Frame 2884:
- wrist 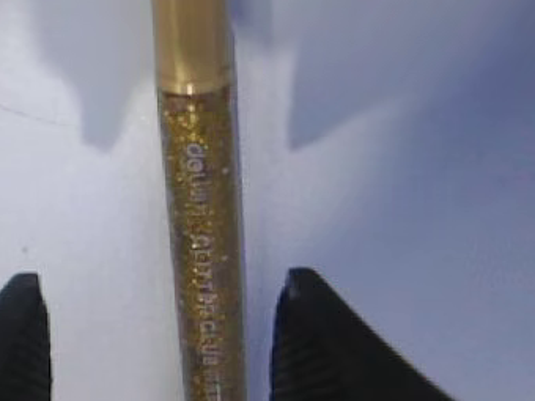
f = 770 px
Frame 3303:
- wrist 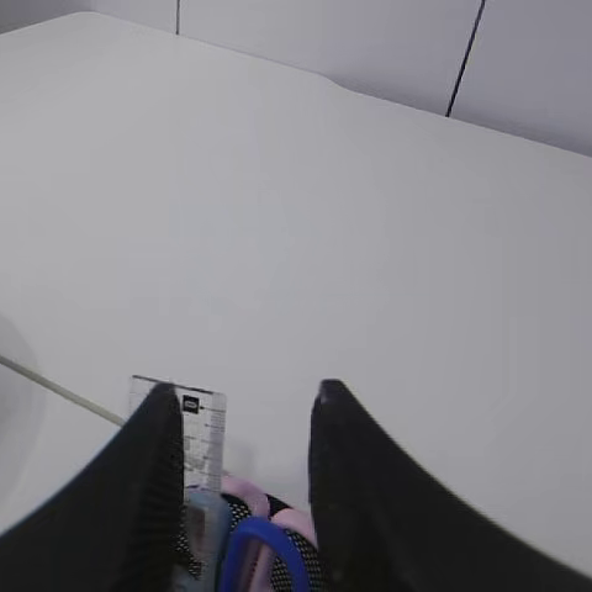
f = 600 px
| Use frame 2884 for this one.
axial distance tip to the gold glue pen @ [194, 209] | 1.1 inches. |
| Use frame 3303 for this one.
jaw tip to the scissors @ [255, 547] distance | 3.2 inches. |
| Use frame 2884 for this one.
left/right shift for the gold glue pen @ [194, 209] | 0.3 inches right. |
